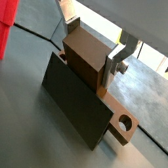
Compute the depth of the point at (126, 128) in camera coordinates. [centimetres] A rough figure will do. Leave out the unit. 16
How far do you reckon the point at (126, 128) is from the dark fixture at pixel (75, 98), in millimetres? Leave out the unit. 89
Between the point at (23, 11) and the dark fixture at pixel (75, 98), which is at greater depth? point at (23, 11)
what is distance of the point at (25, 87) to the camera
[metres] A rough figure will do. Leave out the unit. 0.15
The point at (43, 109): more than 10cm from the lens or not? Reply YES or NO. YES
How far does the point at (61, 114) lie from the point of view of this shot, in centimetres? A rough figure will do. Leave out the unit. 15
